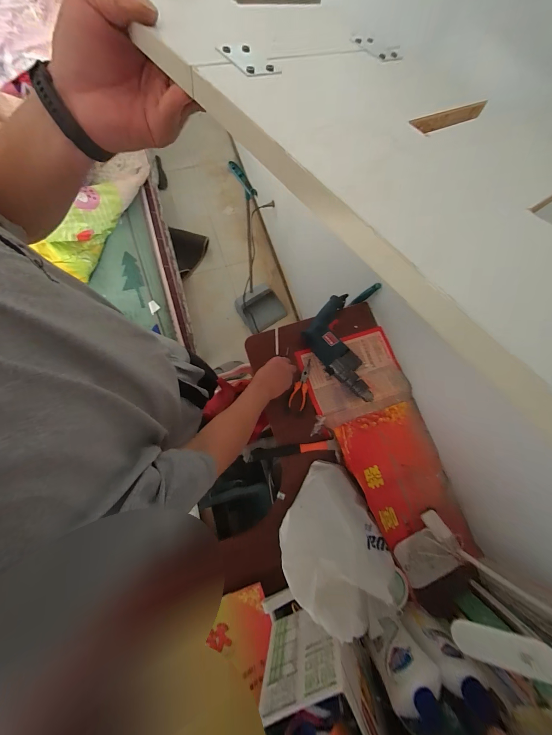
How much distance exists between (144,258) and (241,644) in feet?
4.536

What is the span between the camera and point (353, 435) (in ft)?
2.436

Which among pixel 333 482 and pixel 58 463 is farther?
pixel 333 482

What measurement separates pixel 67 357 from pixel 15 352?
4.0cm

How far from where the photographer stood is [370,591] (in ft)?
1.623

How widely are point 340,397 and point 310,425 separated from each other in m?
0.115

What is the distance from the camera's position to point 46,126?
263mm

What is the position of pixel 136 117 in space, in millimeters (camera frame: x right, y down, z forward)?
(-125, -225, 242)

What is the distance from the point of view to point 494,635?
430 mm

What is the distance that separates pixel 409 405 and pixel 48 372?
2.566 feet

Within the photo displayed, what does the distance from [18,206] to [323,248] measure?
4.798 ft

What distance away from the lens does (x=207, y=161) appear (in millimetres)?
1871

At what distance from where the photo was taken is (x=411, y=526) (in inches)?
27.11

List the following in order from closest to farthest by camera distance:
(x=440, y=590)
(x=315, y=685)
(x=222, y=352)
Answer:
(x=315, y=685)
(x=440, y=590)
(x=222, y=352)

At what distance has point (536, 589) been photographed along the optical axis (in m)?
0.539

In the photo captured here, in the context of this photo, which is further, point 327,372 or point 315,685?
point 327,372

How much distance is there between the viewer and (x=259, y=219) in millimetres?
1629

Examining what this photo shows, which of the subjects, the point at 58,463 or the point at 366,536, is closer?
the point at 58,463

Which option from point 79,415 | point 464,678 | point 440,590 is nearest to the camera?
point 79,415

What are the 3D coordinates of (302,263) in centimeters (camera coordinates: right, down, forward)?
(16.4, -64.2, 166.1)

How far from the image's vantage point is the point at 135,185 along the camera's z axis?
1182mm

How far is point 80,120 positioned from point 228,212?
1787 millimetres

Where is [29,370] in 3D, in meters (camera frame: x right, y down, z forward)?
(-0.189, 0.002, 0.207)
